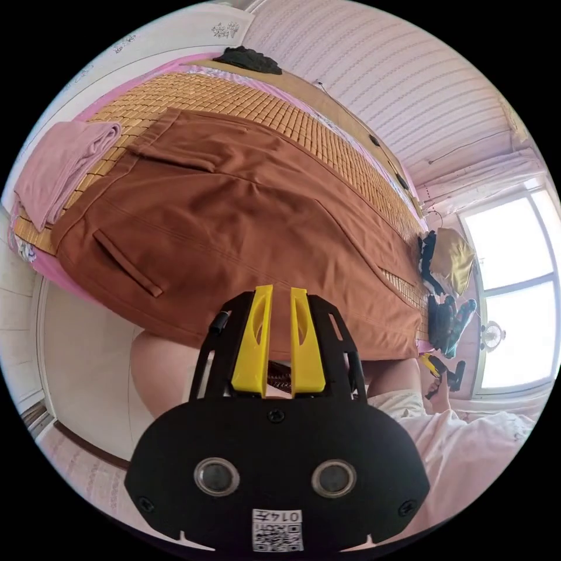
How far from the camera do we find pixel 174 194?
21.3 cm

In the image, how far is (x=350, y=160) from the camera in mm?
597

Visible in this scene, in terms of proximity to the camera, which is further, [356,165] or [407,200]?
[407,200]

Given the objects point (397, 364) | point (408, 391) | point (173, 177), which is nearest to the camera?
point (173, 177)

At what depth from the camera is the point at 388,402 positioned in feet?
1.169

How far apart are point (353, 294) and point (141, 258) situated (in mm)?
442

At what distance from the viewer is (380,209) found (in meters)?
0.629

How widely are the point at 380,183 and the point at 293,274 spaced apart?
877 mm

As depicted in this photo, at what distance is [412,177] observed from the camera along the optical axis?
5.177ft

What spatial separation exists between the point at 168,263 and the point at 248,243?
132 mm

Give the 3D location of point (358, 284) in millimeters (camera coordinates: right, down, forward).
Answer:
(199, -5, 408)

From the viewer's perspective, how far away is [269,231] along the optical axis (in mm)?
288

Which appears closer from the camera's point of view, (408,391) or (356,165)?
(408,391)

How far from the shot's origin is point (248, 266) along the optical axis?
10.59 inches

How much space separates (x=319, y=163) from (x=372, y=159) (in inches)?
28.21

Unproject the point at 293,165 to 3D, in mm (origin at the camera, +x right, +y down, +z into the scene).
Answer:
(29, -332, 380)

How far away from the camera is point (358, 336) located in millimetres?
391

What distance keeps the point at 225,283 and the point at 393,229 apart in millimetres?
795

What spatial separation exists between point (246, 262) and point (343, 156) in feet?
2.293

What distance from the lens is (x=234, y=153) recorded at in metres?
0.274

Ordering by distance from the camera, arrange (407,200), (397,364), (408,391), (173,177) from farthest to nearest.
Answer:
(407,200), (397,364), (408,391), (173,177)

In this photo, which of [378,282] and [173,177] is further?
[378,282]

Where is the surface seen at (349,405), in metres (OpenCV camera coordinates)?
(0.024, 0.044, 0.048)
